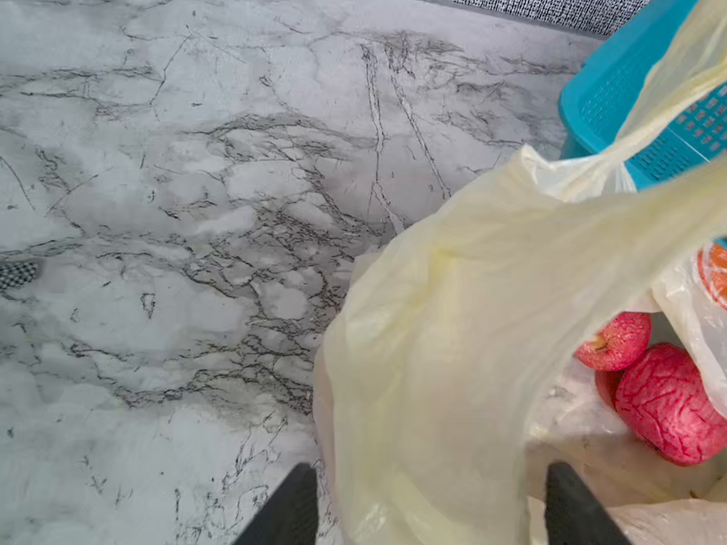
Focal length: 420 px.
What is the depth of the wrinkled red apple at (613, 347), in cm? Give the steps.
Real size ~ 5.0 cm
Edge pixels: (590, 367), (650, 318)
Size in pixels = sqrt((650 - 590)**2 + (367 - 318)**2) = 77 px
Distance = focal length * real size / size in pixels = 420 * 5.0 / 77 = 27.3 cm
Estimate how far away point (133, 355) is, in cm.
24.2
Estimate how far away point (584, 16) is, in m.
0.52
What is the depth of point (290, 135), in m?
0.33
